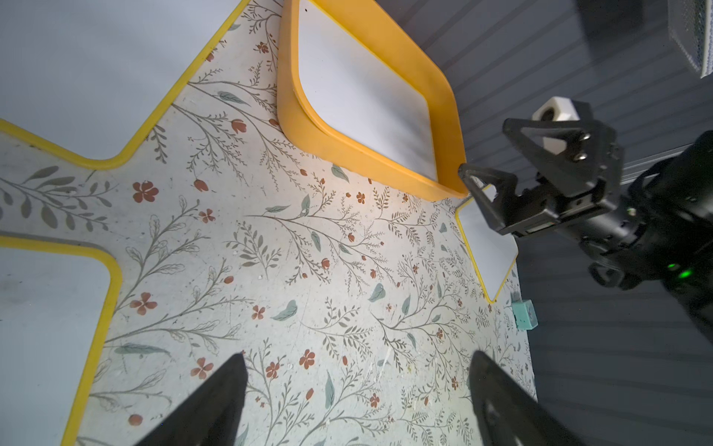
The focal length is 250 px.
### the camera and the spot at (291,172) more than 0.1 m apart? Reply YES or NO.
YES

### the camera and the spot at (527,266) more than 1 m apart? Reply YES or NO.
NO

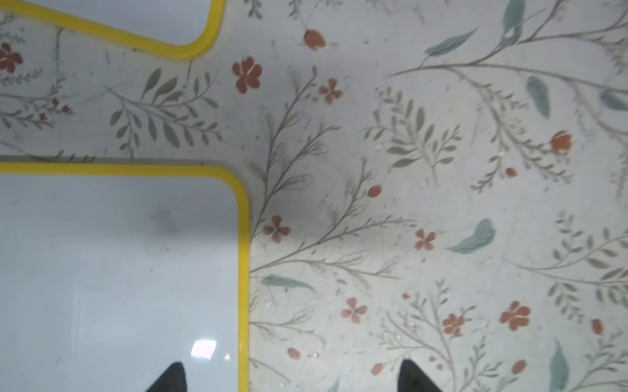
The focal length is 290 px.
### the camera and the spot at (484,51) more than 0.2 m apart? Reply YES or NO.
NO

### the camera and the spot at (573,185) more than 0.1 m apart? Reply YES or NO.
YES

